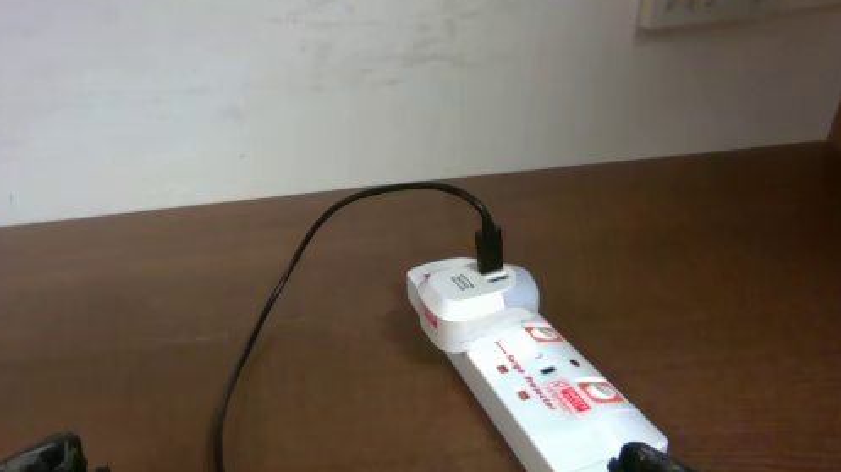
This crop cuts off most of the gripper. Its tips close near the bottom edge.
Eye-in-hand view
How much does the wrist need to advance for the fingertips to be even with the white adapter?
149 mm along the approach axis.
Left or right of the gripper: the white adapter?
Easy: right.
